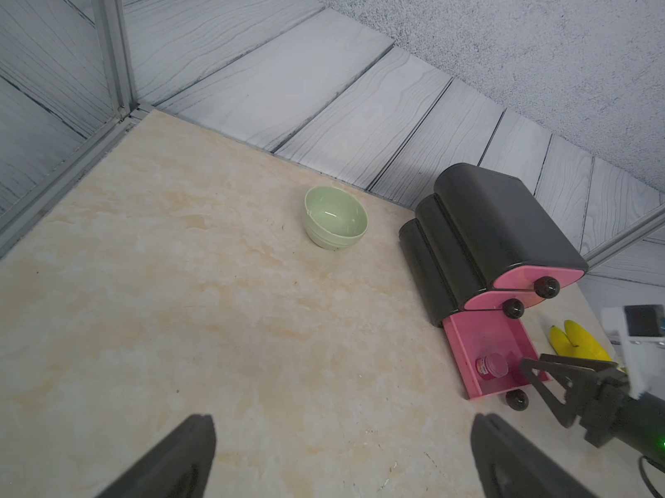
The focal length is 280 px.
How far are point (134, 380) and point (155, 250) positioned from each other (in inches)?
6.05

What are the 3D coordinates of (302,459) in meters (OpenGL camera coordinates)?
(-0.032, -0.211, -0.289)

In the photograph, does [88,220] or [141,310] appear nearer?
[141,310]

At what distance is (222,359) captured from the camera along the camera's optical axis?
31.8 cm

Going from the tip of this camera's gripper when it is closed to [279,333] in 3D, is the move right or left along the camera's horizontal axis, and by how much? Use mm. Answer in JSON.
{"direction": "left", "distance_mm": 69}

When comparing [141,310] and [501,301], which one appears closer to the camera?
[141,310]

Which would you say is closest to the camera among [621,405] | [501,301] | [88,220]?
[621,405]

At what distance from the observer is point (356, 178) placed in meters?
0.623

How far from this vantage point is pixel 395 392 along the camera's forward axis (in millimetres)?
372

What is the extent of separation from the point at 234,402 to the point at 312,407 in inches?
3.52

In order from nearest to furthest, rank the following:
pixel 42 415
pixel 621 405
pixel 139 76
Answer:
pixel 42 415
pixel 621 405
pixel 139 76

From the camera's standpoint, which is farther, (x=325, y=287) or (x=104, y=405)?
(x=325, y=287)

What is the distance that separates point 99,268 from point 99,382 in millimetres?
127

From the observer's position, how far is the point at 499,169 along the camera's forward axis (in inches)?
23.50

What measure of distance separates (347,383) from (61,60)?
0.554 m

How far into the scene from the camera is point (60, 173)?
40.4cm

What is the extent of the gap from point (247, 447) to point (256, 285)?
181mm

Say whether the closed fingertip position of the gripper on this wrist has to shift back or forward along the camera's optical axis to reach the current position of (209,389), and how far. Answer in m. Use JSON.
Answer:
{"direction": "forward", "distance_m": 0.202}

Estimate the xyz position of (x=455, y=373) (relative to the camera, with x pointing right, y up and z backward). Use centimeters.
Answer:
(19.1, -18.2, -42.5)

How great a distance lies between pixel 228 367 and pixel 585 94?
713 mm

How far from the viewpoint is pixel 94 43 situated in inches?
17.04

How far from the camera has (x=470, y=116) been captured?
1.725 ft

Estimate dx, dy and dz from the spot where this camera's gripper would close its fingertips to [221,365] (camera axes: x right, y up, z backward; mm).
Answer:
(-127, -71, -220)

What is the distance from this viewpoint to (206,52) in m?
0.468

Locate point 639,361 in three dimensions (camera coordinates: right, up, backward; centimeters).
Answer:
(31.5, -10.8, -28.0)

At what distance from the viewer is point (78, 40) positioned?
1.330ft

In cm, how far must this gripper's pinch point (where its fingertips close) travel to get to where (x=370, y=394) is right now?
29.7
